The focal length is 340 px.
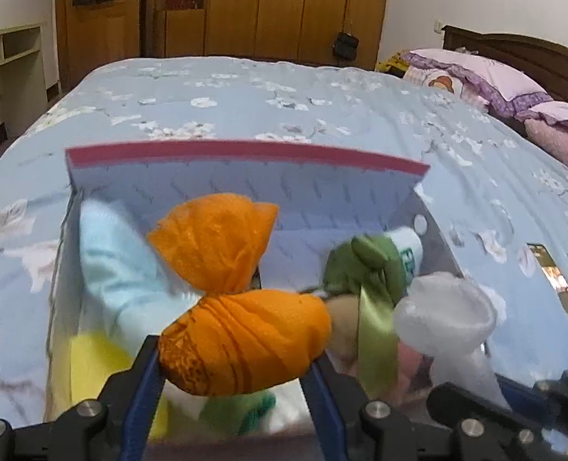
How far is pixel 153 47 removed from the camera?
8.706ft

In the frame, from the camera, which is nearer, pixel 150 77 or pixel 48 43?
pixel 150 77

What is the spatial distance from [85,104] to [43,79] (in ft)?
5.093

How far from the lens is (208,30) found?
2.388 meters

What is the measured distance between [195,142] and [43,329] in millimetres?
165

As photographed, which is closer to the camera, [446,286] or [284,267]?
[446,286]

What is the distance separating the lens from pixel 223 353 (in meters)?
0.093

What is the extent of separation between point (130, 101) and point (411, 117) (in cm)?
70.1

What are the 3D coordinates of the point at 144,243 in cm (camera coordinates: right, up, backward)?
(-9.0, -0.8, -20.2)

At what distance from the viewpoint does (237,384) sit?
94 millimetres

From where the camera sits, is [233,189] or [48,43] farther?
[48,43]

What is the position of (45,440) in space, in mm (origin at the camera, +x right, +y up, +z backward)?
(-57, -51, -53)

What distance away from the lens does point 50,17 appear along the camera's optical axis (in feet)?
6.753

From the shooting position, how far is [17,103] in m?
1.498

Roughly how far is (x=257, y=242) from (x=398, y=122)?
2.485ft

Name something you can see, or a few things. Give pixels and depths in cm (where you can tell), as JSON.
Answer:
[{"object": "blue floral bedspread", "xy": [298, 106], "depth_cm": 69.3}, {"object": "orange mesh pouch", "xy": [244, 339]}, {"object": "open pink-rimmed box", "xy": [244, 158], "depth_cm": 22.5}]

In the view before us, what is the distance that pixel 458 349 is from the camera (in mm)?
119

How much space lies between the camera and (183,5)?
2381 mm
